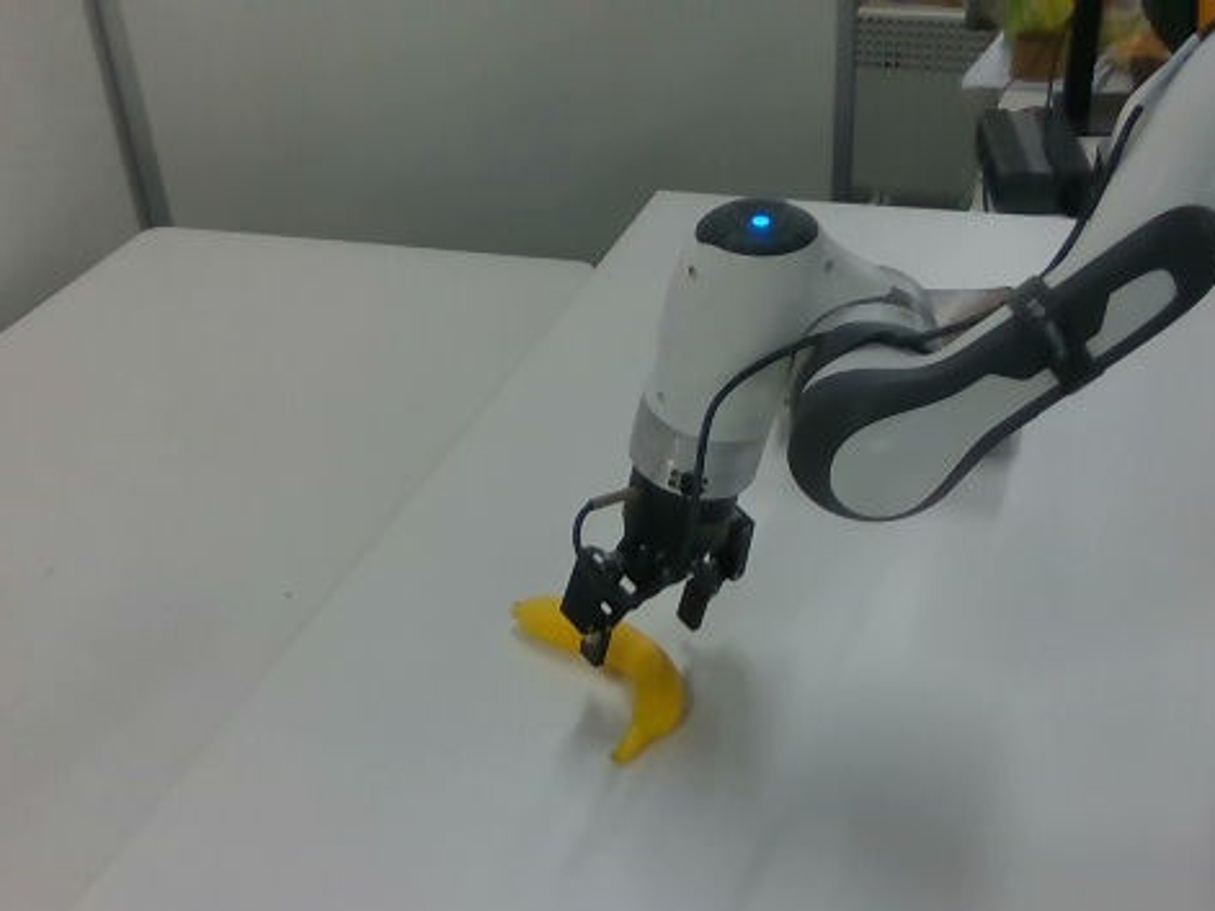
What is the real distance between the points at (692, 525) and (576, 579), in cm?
9.2
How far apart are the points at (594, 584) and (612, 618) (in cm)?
4.5
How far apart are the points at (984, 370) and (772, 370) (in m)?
0.140
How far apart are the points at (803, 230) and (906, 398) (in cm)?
12.5
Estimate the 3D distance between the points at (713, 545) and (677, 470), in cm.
7.9
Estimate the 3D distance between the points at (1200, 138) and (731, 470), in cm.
32.8
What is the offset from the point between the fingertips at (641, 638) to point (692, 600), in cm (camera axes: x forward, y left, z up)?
0.6, -3.9, 2.9
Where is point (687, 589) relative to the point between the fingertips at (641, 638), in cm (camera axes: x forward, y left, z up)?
0.8, -3.5, 3.6
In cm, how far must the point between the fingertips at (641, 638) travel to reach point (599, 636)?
5.8
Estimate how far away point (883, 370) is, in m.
0.887
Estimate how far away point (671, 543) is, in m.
1.048
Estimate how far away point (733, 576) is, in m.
1.154
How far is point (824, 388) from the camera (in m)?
0.900
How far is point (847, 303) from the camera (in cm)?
94.3
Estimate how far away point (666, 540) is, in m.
1.047
